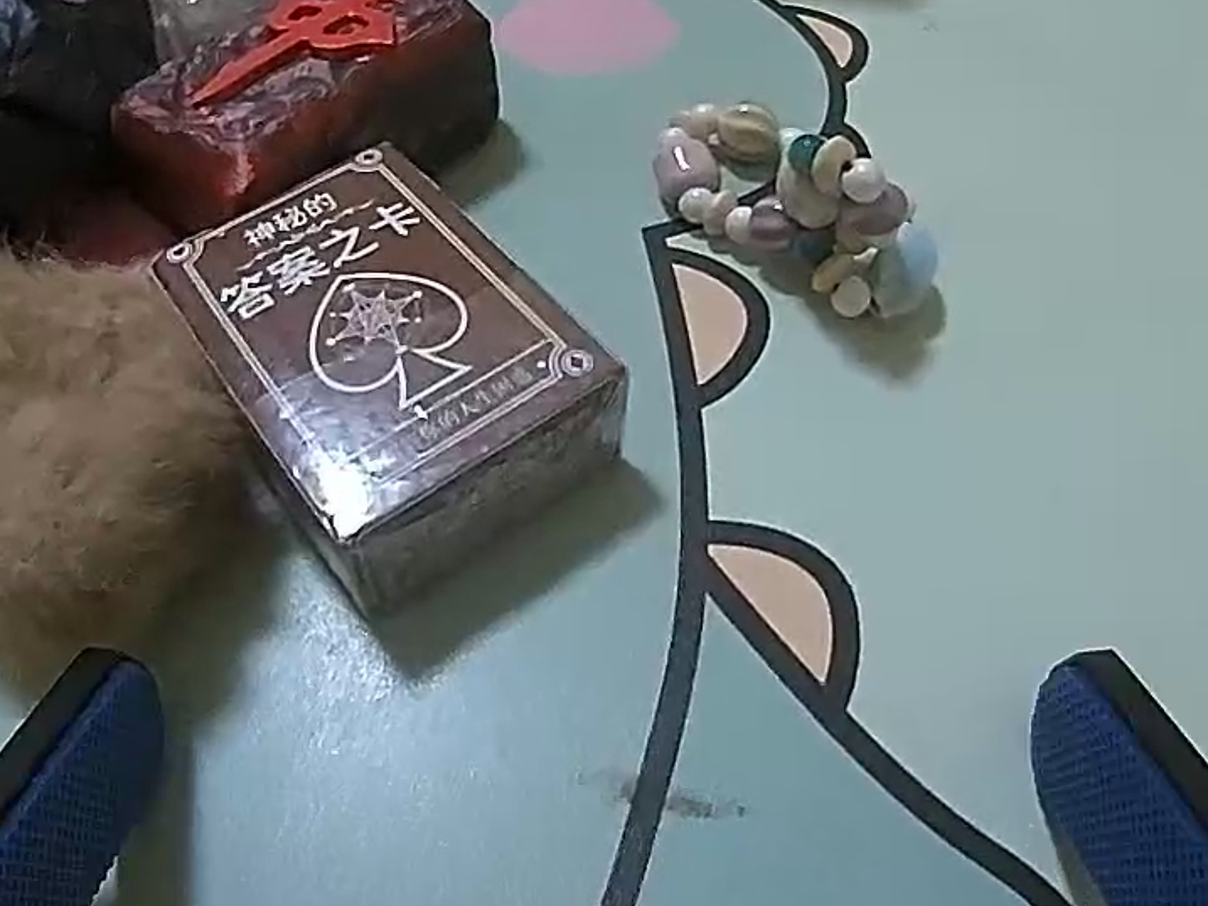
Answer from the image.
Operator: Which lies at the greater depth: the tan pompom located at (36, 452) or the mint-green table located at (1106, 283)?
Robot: the mint-green table
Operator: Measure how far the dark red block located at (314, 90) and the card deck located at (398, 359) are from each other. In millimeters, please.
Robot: 52 mm
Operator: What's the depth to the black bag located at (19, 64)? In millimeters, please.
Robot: 141 mm
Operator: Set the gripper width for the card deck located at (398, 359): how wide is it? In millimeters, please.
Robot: 39 mm
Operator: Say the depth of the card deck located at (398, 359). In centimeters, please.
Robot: 12.0 cm
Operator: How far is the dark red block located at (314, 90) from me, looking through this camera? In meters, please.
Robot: 0.147 m
